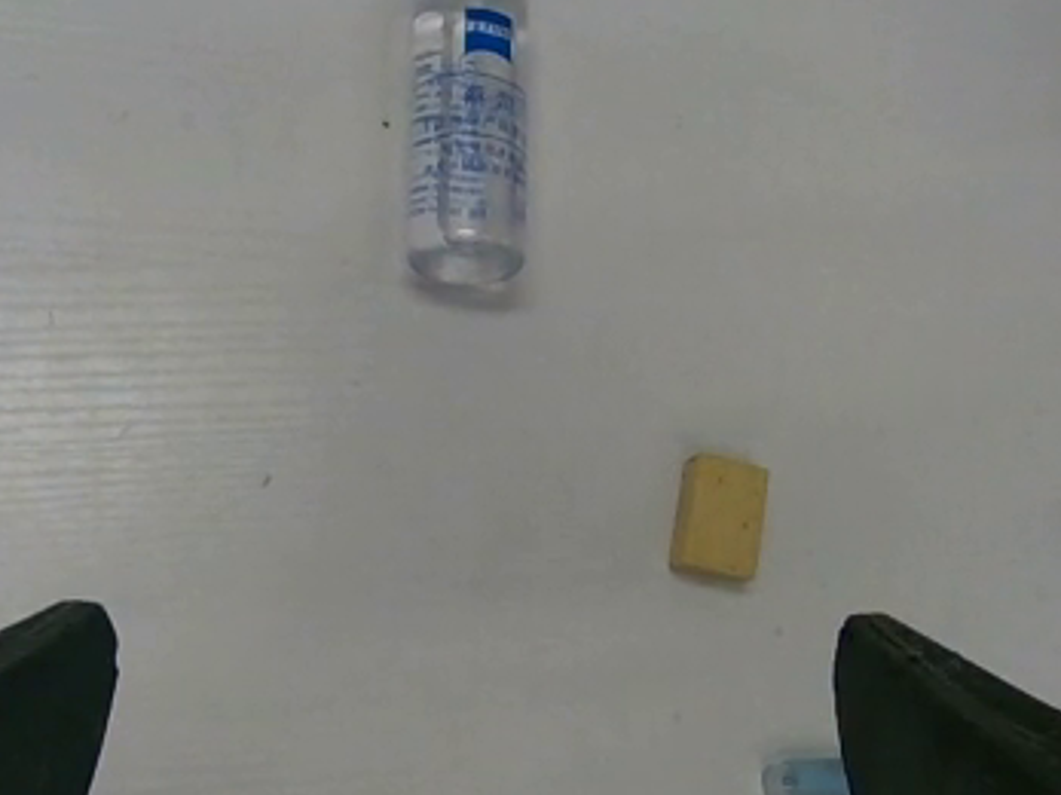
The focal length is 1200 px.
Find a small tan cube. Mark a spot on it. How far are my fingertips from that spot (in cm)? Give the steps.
Where the fingertips would meet: at (466, 632), depth ≈ 14.9 cm
Small tan cube: at (723, 490), depth ≈ 33.4 cm
Ahead = object depth - fingertip depth = 33.4 - 14.9 = 18.5 cm
Right of the fingertips ≈ 6.4 cm
Down from the fingertips ≈ -1.8 cm
Distance = √(ahead² + right² + down²) = √(18.5² + 6.4² + (-1.8)²) = 19.7 cm
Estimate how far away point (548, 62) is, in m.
0.357
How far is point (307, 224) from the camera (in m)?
0.326
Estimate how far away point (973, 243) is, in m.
0.384
